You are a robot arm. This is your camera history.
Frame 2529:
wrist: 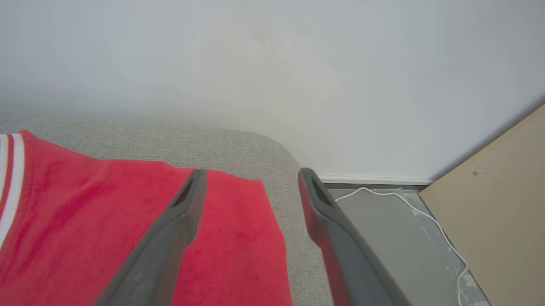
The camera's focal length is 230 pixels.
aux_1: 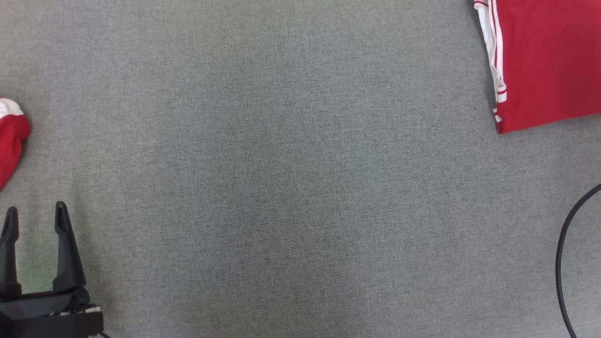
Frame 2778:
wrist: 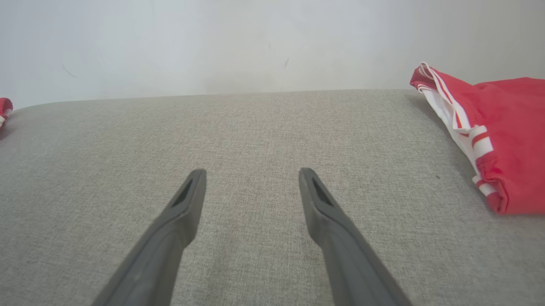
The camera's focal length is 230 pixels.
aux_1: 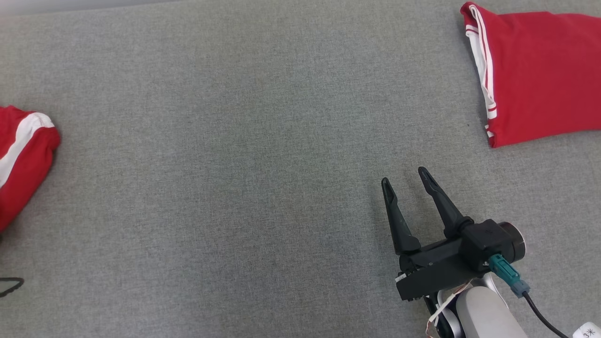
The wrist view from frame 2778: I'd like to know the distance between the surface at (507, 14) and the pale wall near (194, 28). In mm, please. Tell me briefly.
Around 544 millimeters.

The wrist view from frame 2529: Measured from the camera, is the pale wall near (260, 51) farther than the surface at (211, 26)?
yes

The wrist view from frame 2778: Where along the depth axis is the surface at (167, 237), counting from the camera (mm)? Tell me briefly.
Roughly 68 millimeters from the viewpoint.

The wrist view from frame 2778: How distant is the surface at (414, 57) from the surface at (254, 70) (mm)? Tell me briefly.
Best guess: 302 millimeters.

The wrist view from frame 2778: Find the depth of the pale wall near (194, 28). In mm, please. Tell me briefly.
The camera is 451 millimeters from the pale wall near (194, 28).

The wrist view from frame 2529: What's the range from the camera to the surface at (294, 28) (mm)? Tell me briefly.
Depth: 364 millimeters.

